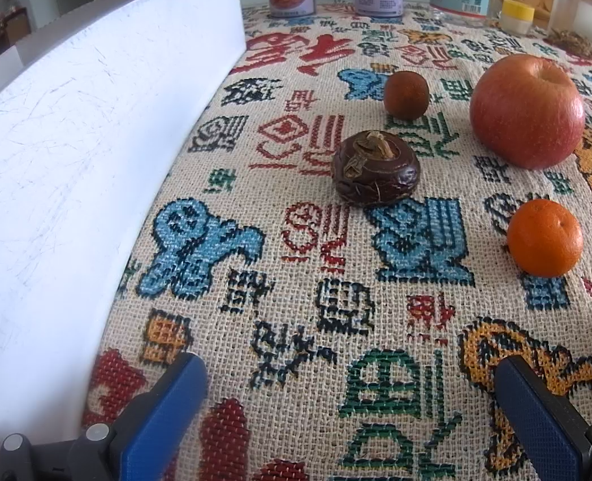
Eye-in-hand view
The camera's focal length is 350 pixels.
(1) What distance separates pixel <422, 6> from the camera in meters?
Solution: Around 0.421 metres.
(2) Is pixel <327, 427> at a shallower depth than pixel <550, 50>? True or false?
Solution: True.
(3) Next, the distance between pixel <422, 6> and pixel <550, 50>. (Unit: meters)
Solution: About 0.205 metres.
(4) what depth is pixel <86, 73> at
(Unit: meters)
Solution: It's 0.110 metres away.
